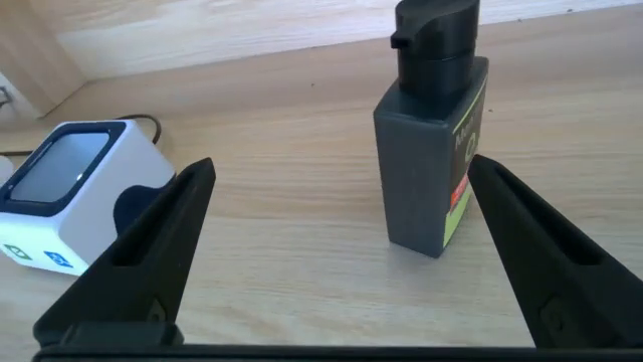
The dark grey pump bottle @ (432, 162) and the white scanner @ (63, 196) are 225 mm apart.
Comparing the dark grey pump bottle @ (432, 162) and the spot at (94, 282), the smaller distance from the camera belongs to the spot at (94, 282).
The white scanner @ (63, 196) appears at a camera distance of 209 mm.
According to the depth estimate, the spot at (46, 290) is 242 mm from the camera.
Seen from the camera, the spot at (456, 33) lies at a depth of 121 mm.
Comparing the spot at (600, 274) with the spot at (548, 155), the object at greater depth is the spot at (548, 155).
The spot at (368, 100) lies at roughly 317 mm from the camera.
